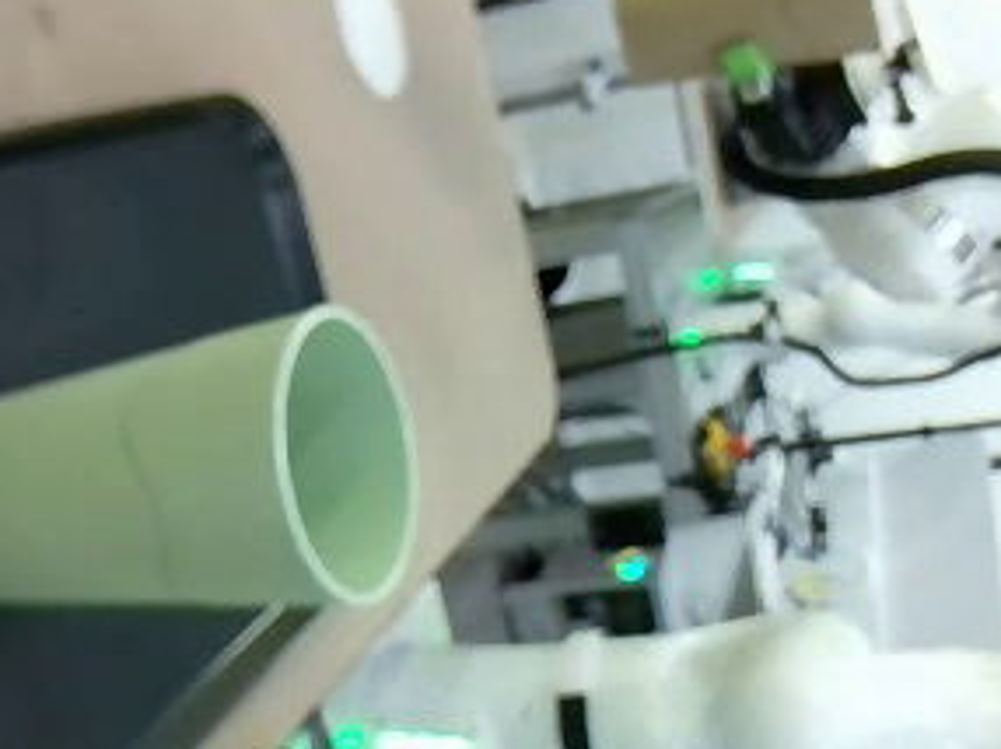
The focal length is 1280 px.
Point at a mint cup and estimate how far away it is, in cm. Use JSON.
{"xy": [236, 467], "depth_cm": 33.0}
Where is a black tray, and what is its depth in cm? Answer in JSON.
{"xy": [12, 260], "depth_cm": 46.6}
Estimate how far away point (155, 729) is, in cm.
52.6
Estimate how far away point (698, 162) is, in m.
1.991
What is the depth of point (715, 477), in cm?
241.3
